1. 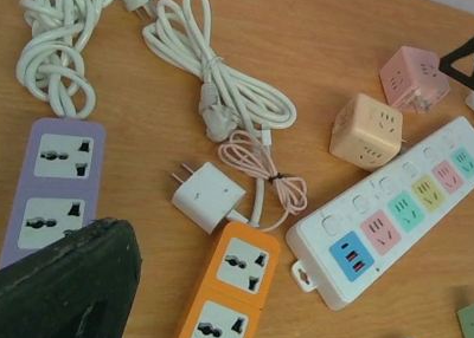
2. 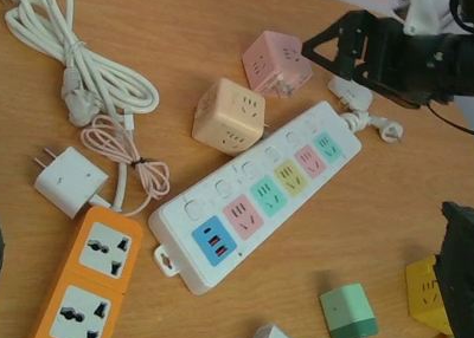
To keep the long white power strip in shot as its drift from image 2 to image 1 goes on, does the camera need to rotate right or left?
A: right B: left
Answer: A
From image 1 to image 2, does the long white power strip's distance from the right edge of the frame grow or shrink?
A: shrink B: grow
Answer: B
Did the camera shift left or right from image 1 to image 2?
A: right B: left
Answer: A
